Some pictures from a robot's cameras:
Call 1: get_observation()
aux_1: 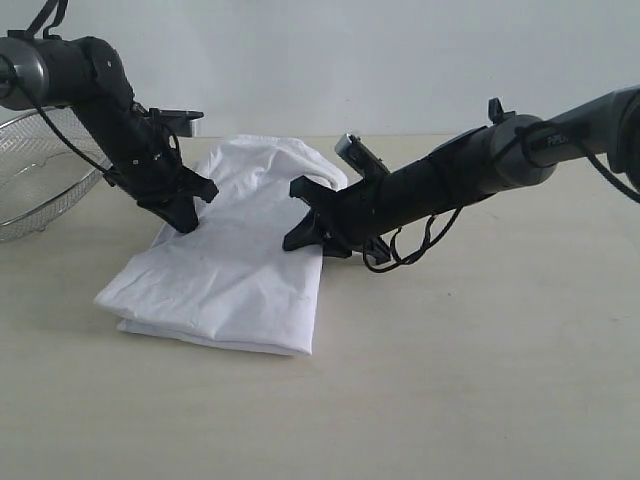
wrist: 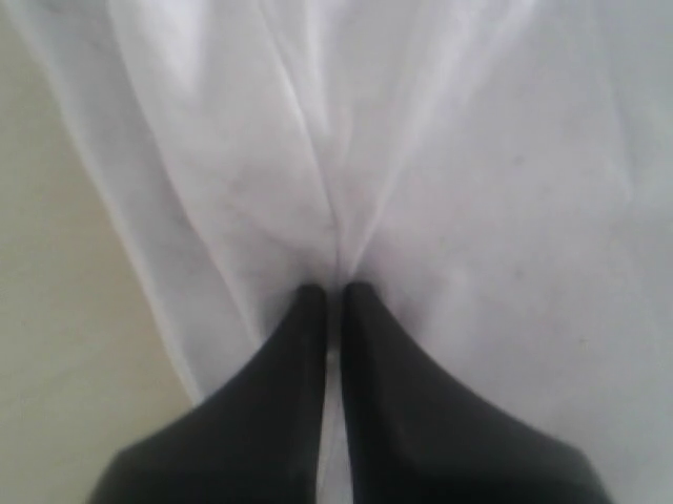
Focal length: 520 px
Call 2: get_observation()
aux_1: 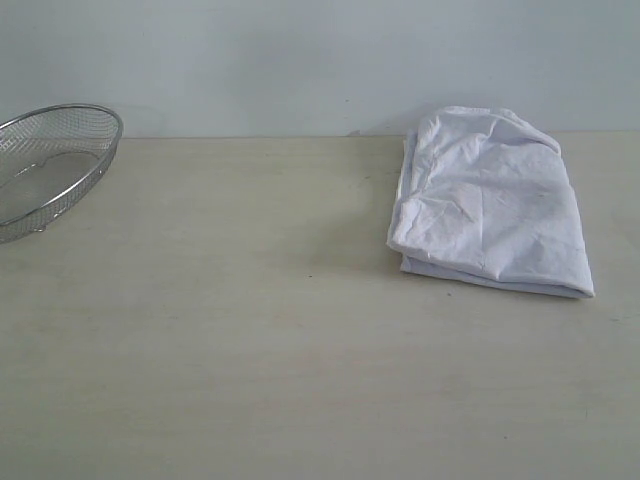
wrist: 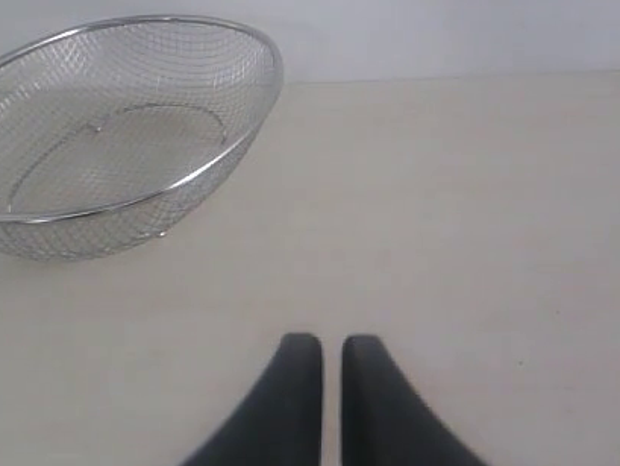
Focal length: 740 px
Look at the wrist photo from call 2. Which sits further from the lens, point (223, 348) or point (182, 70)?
Point (182, 70)
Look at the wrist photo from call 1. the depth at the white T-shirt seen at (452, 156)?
13.4 centimetres
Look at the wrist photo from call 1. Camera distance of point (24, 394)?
12.7 centimetres
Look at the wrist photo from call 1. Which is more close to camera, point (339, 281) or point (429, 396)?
Point (429, 396)
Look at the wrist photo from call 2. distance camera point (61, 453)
34.6 centimetres
